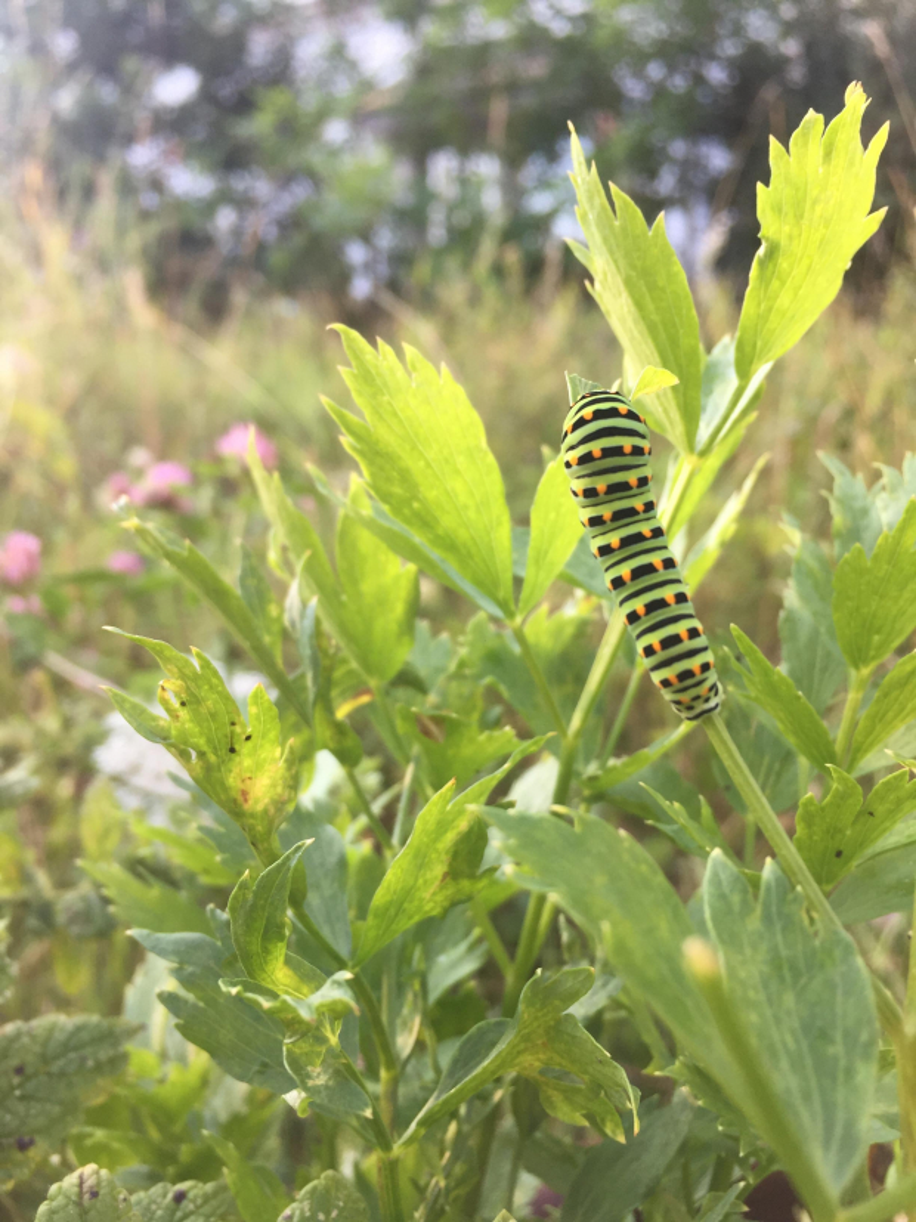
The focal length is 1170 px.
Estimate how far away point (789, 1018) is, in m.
0.13
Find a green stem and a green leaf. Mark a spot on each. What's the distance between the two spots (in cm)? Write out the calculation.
Green stem: at (767, 819), depth ≈ 14.5 cm
Green leaf: at (798, 1015), depth ≈ 12.6 cm
Difference across the image ≈ 1.8 cm
Depth difference = 14.5 − 12.6 = 1.9 cm
Total distance = √(difference across the image² + depth difference²) = √(1.8² + 1.9²) = 2.6 cm
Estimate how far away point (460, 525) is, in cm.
17.5
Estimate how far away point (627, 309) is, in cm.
16.4
